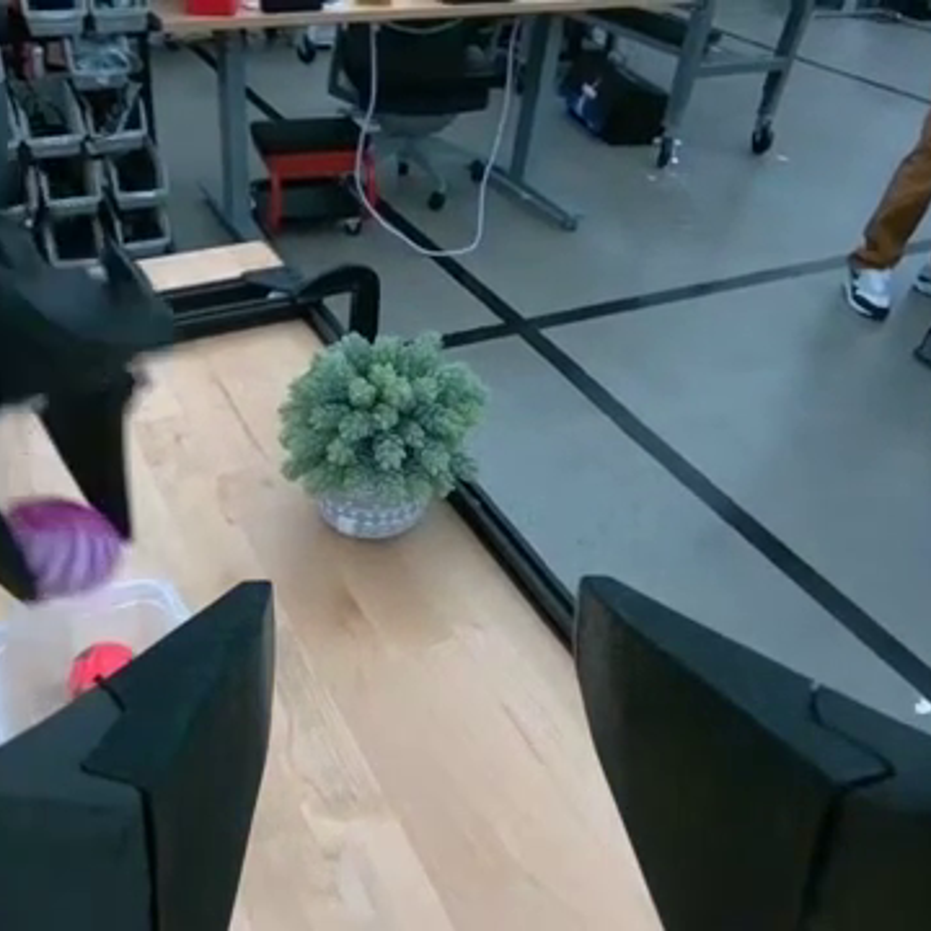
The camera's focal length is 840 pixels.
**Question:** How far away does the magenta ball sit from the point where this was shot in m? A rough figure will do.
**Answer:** 0.37 m.

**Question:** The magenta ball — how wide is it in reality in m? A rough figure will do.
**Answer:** 0.04 m.

